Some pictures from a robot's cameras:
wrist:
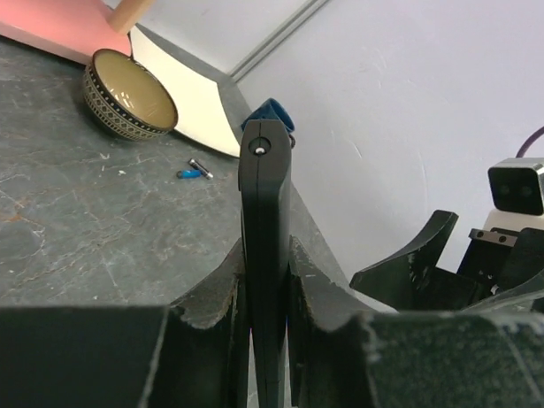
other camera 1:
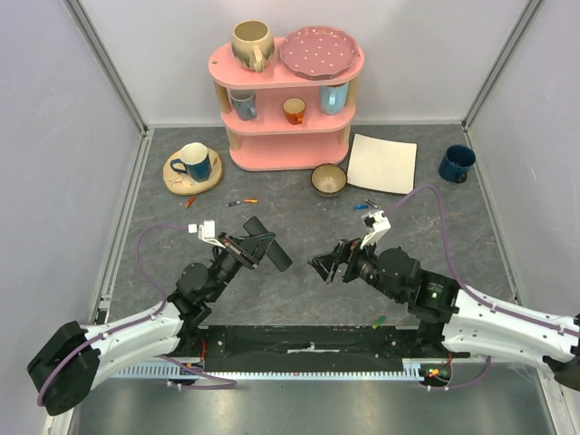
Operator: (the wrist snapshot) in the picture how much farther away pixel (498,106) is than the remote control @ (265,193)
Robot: 603 millimeters
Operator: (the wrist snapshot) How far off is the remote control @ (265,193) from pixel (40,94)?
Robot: 379 millimeters
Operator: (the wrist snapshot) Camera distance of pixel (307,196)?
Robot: 856 millimeters
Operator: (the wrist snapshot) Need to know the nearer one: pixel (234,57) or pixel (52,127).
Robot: Pixel (52,127)
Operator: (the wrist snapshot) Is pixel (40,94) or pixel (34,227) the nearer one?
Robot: Pixel (34,227)
